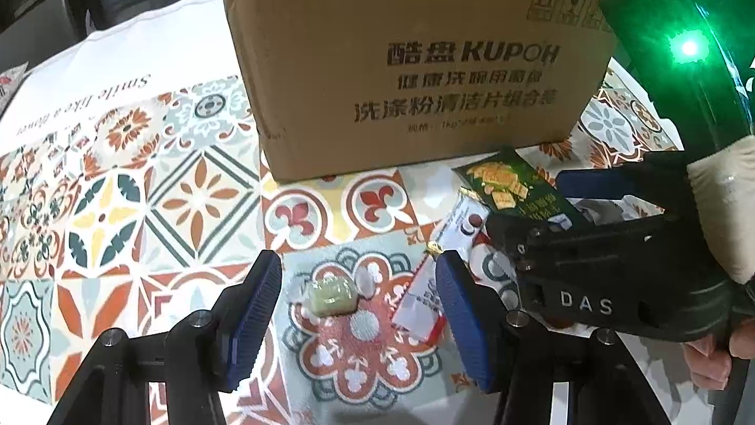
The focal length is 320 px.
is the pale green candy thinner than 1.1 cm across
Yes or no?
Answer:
no
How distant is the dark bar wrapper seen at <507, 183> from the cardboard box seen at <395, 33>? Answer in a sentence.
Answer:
Between the cardboard box seen at <395, 33> and the dark bar wrapper seen at <507, 183>, the distance is 11.3 cm.
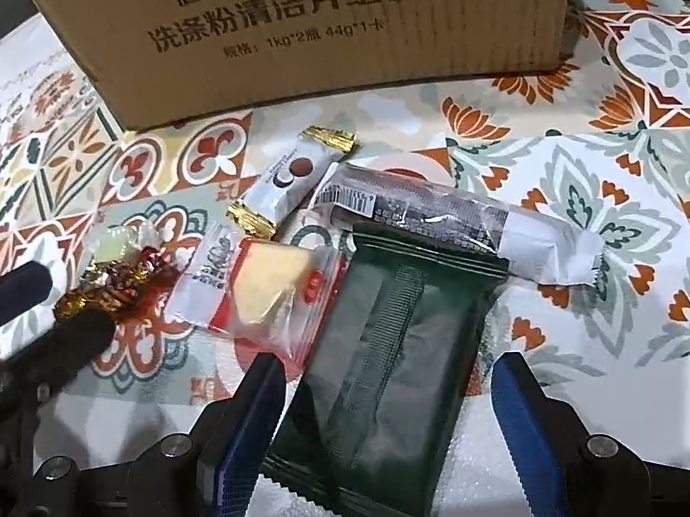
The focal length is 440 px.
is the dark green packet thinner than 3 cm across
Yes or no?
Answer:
no
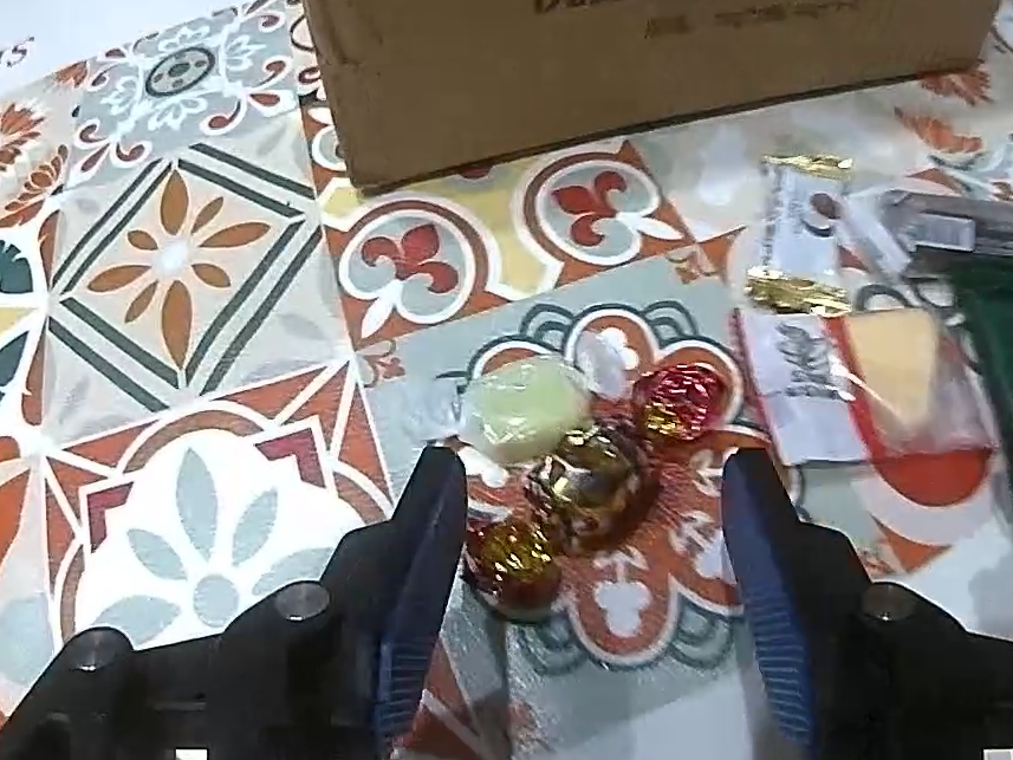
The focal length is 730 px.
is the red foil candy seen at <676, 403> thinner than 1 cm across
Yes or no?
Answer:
no
